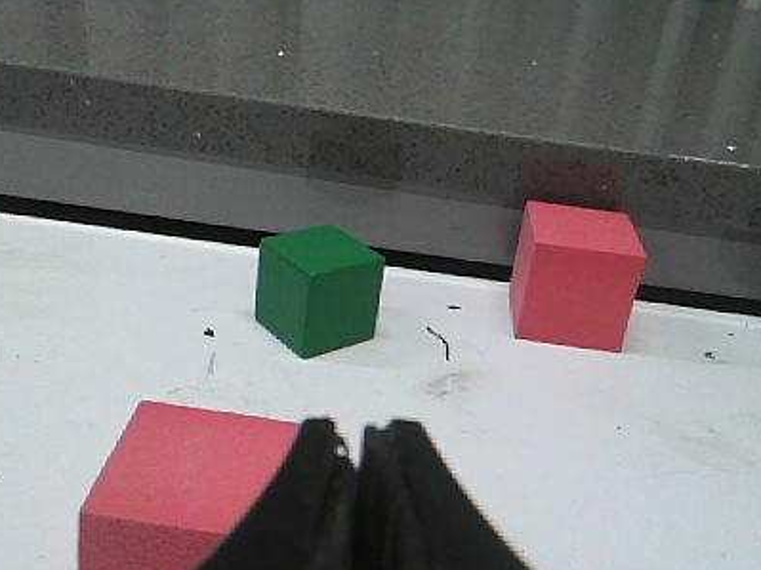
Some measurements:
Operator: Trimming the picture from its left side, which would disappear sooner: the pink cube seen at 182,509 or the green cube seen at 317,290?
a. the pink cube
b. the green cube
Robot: a.
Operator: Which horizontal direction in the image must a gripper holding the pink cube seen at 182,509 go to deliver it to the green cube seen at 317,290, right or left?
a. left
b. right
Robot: b.
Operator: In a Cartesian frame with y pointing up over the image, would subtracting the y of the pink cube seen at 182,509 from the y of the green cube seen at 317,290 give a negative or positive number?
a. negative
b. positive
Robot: b.
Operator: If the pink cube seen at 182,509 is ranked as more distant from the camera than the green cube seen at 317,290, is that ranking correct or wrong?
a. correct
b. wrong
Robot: b.
